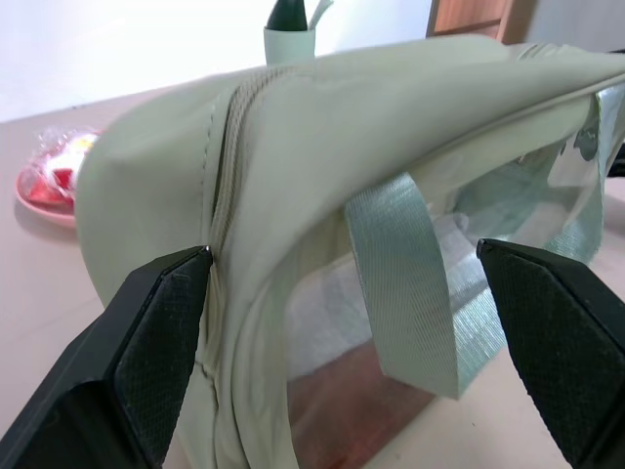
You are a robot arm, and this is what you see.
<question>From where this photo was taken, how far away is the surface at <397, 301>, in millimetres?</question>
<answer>105</answer>
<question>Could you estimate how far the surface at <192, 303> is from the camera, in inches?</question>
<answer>3.4</answer>
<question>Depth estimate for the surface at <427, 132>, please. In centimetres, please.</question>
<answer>8.8</answer>
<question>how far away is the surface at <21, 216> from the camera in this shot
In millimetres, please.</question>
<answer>345</answer>
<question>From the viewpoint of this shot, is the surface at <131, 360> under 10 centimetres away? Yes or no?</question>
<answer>Yes</answer>
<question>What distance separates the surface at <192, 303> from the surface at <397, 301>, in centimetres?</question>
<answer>5.3</answer>
